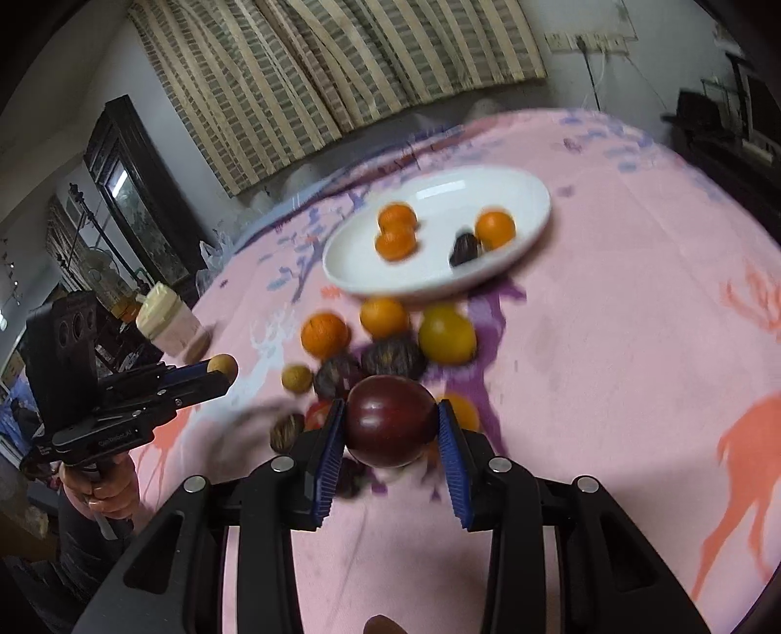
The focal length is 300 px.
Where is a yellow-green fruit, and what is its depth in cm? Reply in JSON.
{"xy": [447, 334], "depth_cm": 18.9}
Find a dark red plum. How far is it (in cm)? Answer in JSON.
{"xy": [391, 421], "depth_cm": 10.5}
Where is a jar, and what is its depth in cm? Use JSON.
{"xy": [166, 322], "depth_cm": 33.6}
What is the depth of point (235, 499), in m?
0.07
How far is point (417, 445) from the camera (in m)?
0.11
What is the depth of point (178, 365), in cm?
41.1
